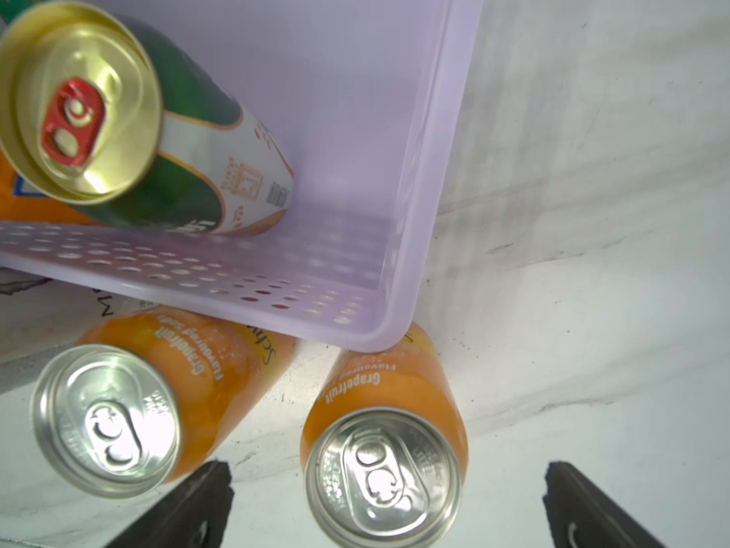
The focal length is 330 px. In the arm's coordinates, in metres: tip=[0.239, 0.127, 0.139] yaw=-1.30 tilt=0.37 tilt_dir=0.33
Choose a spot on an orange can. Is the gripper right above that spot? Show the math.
Orange can: at (385, 442)
Going straight down, the gripper lands at: (390, 449)
Gap right in the image: about -0.001 m
Gap up in the image: about 0.002 m
Image right, in the arm's axes = (cos(yaw), sin(yaw)) = (cos(-1.30), sin(-1.30)) = (0.267, -0.964)
Image up, in the arm's axes = (-sin(yaw), cos(yaw)) = (0.964, 0.267)
Move = gap right * image right + gap up * image up = -0.001 * (0.267, -0.964) + 0.002 * (0.964, 0.267) = (0.002, 0.001) m
Goal = tip + move = (0.239, 0.127) + (0.002, 0.001) = (0.241, 0.128) m
Length of the move = sqrt(0.002^2 + 0.001^2) = 0.002 m
Lined up (within 0.02 m)? 0.002 < 0.02, so yes
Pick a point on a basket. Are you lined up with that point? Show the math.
Basket: at (346, 71)
Going straight down, the gripper lands at: (390, 449)
Gap right in the image: about -0.030 m
Gap up in the image: about 0.163 m
Image right, in the arm's axes = (cos(yaw), sin(yaw)) = (cos(-1.30), sin(-1.30)) = (0.267, -0.964)
Image up, in the arm's axes = (-sin(yaw), cos(yaw)) = (0.964, 0.267)
Move = gap right * image right + gap up * image up = -0.030 * (0.267, -0.964) + 0.163 * (0.964, 0.267) = (0.149, 0.072) m
Goal = tip + move = (0.239, 0.127) + (0.149, 0.072) = (0.388, 0.199) m
Length of the move = sqrt(0.149^2 + 0.072^2) = 0.165 m
Lined up (within 0.02 m)? 0.165 >= 0.02, so no
